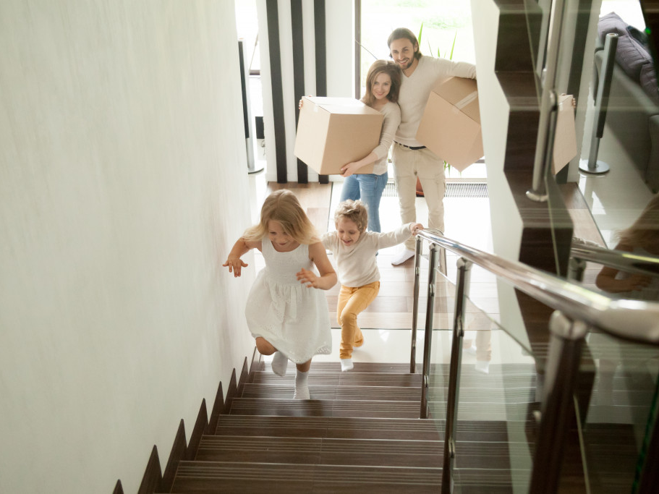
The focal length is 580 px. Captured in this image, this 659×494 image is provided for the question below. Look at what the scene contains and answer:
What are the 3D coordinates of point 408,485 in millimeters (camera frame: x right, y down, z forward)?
(259, 782, 1900)

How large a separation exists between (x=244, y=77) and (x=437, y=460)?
4.19 metres

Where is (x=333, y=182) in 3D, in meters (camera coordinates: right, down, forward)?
(0.04, -0.65, 5.88)

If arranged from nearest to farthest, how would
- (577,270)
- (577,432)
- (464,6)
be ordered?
(577,432) < (577,270) < (464,6)

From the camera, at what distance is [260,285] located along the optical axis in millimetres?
2804

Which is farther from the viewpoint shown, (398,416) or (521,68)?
(398,416)

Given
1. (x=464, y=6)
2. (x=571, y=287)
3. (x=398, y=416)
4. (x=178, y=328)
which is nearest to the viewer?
(x=571, y=287)

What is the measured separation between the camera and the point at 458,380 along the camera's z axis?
1658 millimetres

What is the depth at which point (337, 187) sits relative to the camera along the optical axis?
575cm

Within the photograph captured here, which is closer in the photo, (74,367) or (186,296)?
(74,367)

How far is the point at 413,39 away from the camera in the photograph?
11.4 feet

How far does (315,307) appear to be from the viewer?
9.17 ft

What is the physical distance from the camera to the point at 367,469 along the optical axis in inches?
78.9

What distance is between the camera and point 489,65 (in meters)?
2.27

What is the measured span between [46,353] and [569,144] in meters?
1.70

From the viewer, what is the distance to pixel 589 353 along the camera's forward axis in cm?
104

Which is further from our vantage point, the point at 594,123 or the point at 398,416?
the point at 398,416

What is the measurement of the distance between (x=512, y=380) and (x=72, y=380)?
977mm

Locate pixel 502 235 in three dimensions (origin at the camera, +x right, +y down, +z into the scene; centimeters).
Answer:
(59, -4, 198)

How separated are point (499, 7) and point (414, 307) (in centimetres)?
154

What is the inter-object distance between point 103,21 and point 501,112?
1.31 metres

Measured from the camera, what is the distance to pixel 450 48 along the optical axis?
5.18m

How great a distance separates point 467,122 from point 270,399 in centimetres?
192
